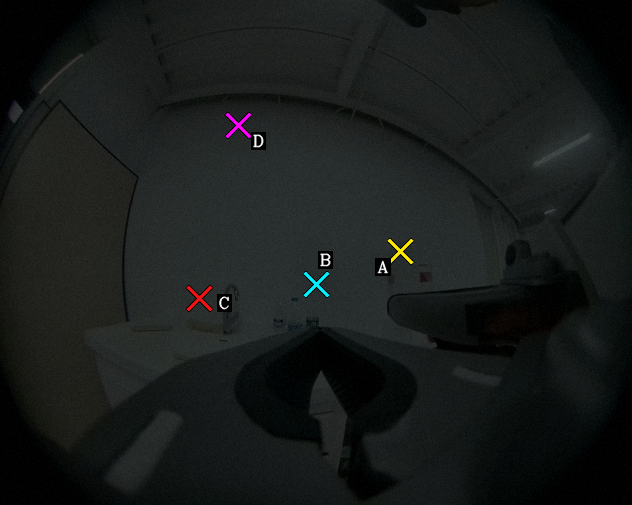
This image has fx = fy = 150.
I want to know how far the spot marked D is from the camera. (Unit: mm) 930 mm
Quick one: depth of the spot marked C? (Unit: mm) 707 mm
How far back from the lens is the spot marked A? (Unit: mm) 848 mm
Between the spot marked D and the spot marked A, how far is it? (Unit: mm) 1574 mm
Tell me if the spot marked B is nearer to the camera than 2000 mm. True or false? true
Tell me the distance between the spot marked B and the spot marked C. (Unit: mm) 699 mm
